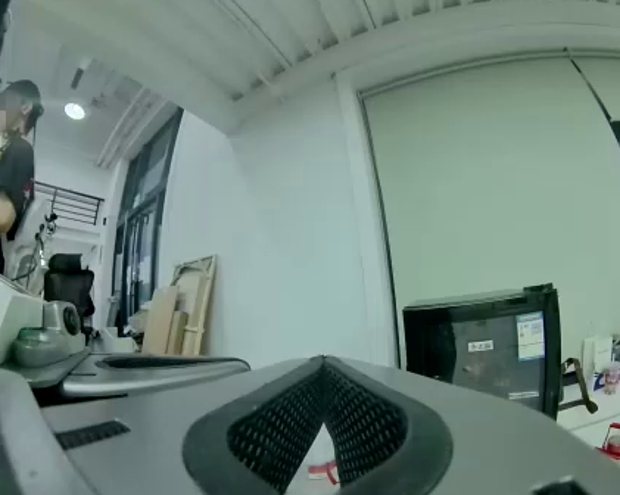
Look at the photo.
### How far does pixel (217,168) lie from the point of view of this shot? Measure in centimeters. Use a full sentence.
In camera coordinates, pixel (217,168) has a depth of 201.9 cm.

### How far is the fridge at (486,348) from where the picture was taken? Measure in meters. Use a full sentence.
The fridge at (486,348) has a depth from the camera of 0.424 m.

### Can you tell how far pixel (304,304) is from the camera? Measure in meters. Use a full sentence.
Pixel (304,304) has a depth from the camera of 1.354 m.

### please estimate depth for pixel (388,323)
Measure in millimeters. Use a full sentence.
Pixel (388,323) sits 1109 mm from the camera.

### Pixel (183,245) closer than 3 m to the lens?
yes

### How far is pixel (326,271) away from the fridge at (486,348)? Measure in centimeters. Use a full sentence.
distance from pixel (326,271) to the fridge at (486,348) is roughly 95.6 cm

